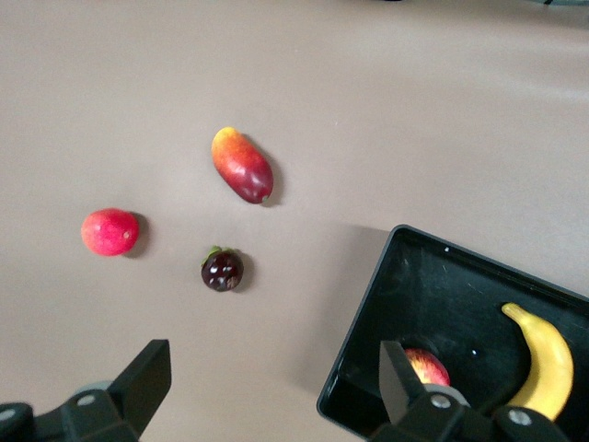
Input: What up/down adjustment of the end effector, in its own frame, centers it on the banana? Use a full sentence.
Output: Measured in the wrist cam image, the banana's vertical distance from the end effector's aim line is 153 millimeters down.
Input: Should the TCP slide left or right to align with the dark round fruit near <222, 272>? Use a full sentence.
Output: With respect to the fingers, the dark round fruit near <222, 272> is located on the left.
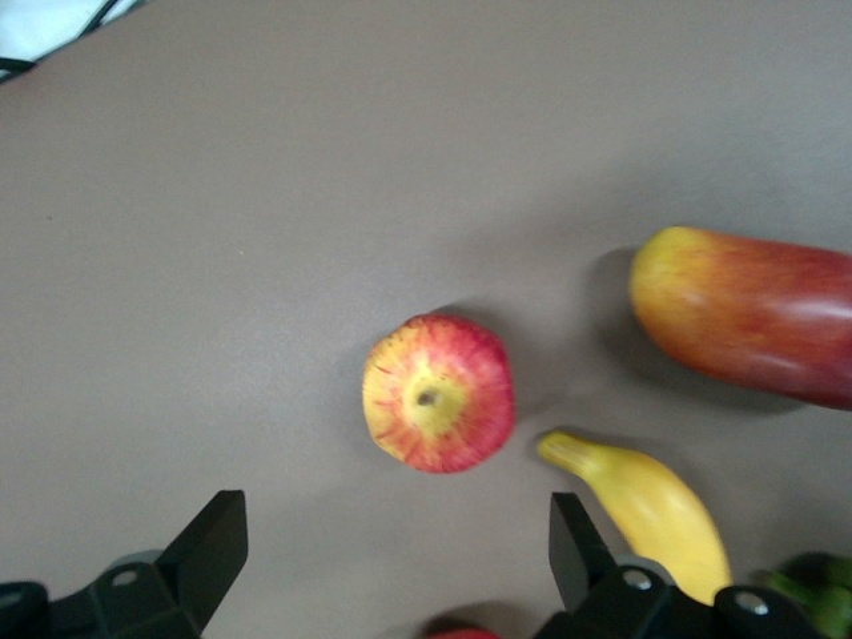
Input: What up/down adjustment of the end effector, in its own frame, centers it on the apple near <439, 396>? Use a full sentence.
Output: Measured in the wrist cam image, the apple near <439, 396>'s vertical distance from the end effector's aim line is 29 millimeters up.
Input: Should the TCP slide left or right to align with the apple near <439, 396>? Use a full sentence.
Output: With respect to the fingers, the apple near <439, 396> is located on the right.
